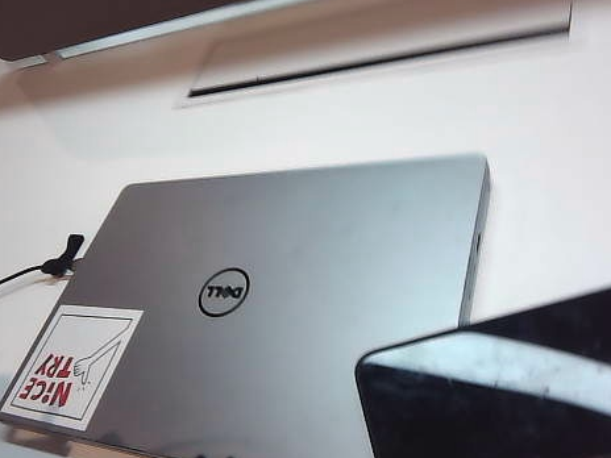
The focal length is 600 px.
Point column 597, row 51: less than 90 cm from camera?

yes

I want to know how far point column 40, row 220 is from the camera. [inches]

around 24.0 in

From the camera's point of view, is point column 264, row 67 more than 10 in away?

yes

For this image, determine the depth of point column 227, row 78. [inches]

around 25.2 in

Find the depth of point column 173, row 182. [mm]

around 517 mm

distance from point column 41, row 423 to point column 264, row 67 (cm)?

around 39.7 cm

